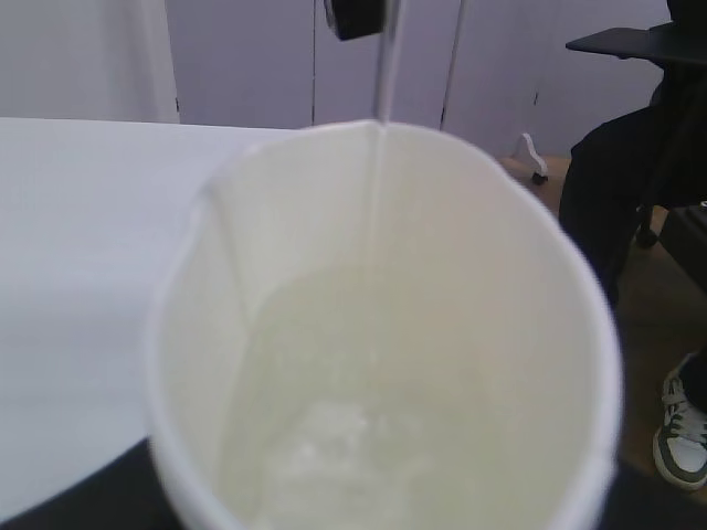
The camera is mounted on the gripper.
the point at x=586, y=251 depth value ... 37 inches
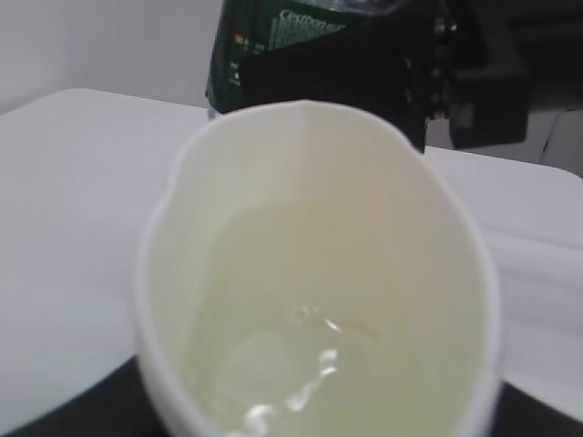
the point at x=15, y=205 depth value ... 13 inches
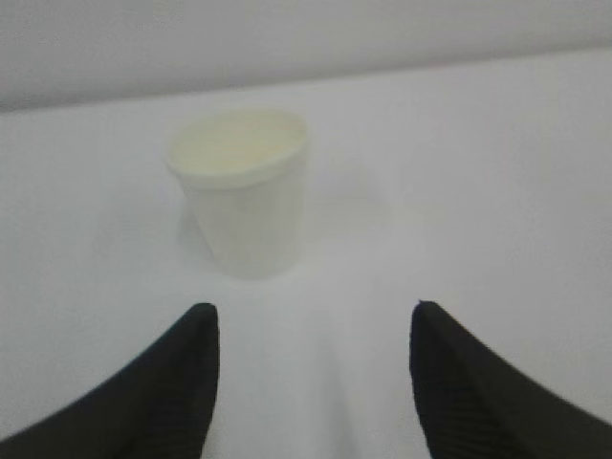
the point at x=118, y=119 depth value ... 16 inches
